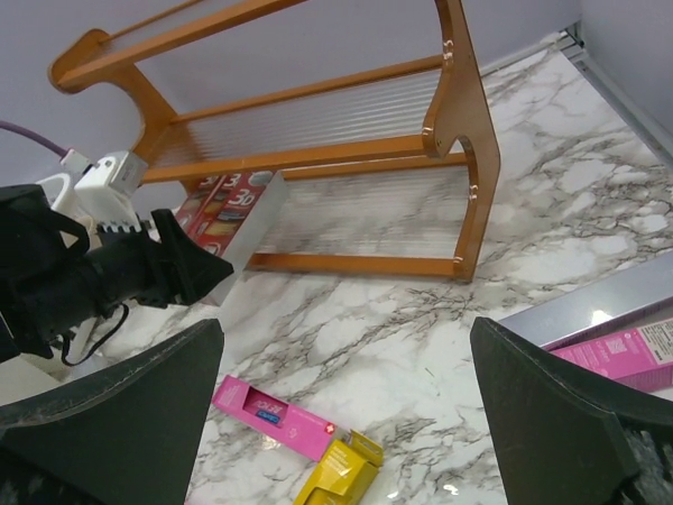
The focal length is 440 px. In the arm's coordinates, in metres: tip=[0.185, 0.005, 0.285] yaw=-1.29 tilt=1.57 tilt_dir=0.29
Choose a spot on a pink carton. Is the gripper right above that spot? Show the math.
Pink carton: pixel (305, 432)
Going straight down, the gripper lands at: (503, 501)
Offset right in the image ≈ -0.164 m
Offset up in the image ≈ 0.068 m
Image right, in the arm's axes = (cos(yaw), sin(yaw)) = (cos(-1.29), sin(-1.29)) = (0.277, -0.961)
Image up, in the arm's axes = (-sin(yaw), cos(yaw)) = (0.961, 0.277)
Move = offset right · image right + offset up · image up = -0.164 · (0.277, -0.961) + 0.068 · (0.961, 0.277) = (0.020, 0.176) m
Target = tip + move = (0.185, 0.005) + (0.020, 0.176) = (0.205, 0.181) m
Distance to move = √(0.020² + 0.176²) = 0.177 m
Lined up (within 0.02 m)? 0.177 ≥ 0.02, so no
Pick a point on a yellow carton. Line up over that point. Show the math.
Yellow carton: pixel (350, 465)
Going straight down, the gripper lands at: (503, 501)
Offset right in the image ≈ -0.117 m
Offset up in the image ≈ 0.033 m
Image right, in the arm's axes = (cos(yaw), sin(yaw)) = (cos(-1.29), sin(-1.29)) = (0.277, -0.961)
Image up, in the arm's axes = (-sin(yaw), cos(yaw)) = (0.961, 0.277)
Move = offset right · image right + offset up · image up = -0.117 · (0.277, -0.961) + 0.033 · (0.961, 0.277) = (-0.001, 0.122) m
Target = tip + move = (0.185, 0.005) + (-0.001, 0.122) = (0.184, 0.127) m
Distance to move = √((-0.001)² + 0.122²) = 0.122 m
Lined up before the move (within 0.02 m)? 0.122 ≥ 0.02, so no
